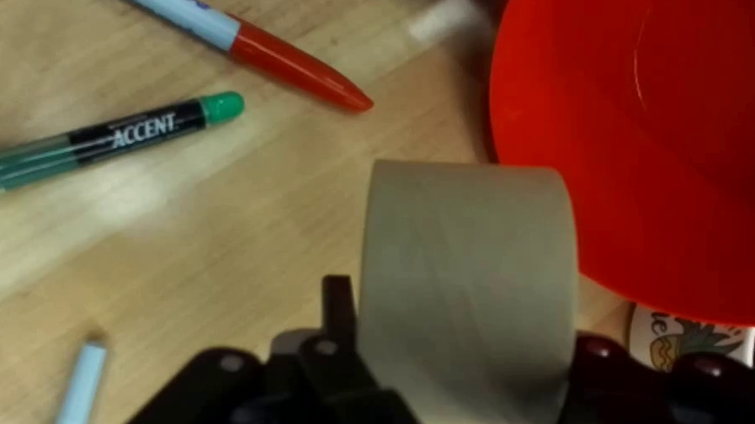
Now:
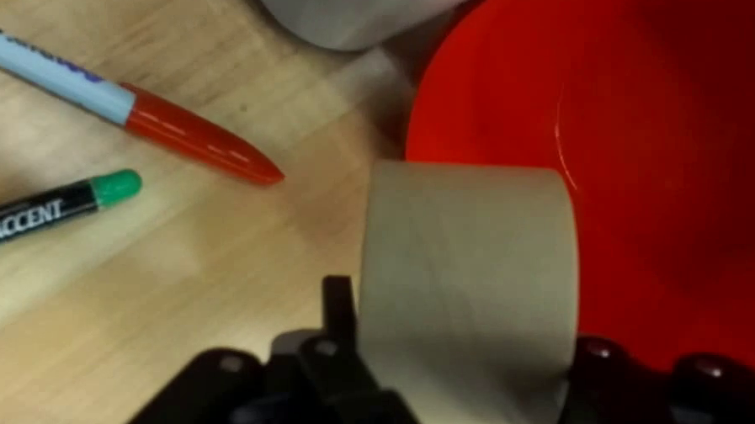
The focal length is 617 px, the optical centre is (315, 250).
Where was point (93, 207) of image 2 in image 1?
[201, 124]
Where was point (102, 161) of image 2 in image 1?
[210, 83]
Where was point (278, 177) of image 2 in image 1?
[365, 107]
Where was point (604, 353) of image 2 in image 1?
on the gripper
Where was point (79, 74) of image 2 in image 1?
[191, 2]
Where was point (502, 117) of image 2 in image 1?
[581, 51]
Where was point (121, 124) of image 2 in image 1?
[226, 51]
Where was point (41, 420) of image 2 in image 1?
[151, 320]
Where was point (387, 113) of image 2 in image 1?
[469, 50]
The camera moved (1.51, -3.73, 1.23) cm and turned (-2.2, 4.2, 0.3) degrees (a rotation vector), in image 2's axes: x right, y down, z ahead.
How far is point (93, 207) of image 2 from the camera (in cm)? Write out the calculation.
In image 1: (201, 124)
Lens distortion: small
Corrected for the turn = (201, 124) rotated by (2.2, -4.2, -0.3) degrees = (152, 98)
Disparity in y = 98 - 207 = -109 px
Pixels from centre = 98 - 250 = -152 px
Depth = (focal length · move down - pixels from centre · move ahead) / disparity = (617 · (-3.73) - (-152) · 1.23) / (-109) = (-2301.41 - (-186.96)) / (-109) = -2114.45 / (-109) = 19.4 cm
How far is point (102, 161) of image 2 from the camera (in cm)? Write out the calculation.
In image 1: (210, 83)
Lens distortion: small
Corrected for the turn = (210, 83) rotated by (2.2, -4.2, -0.3) degrees = (160, 55)
Disparity in y = 55 - 161 = -106 px
Pixels from centre = 55 - 250 = -195 px
Depth = (focal length · move down - pixels from centre · move ahead) / disparity = (617 · (-3.73) - (-195) · 1.23) / (-106) = (-2301.41 - (-239.85)) / (-106) = -2061.56 / (-106) = 19.4 cm
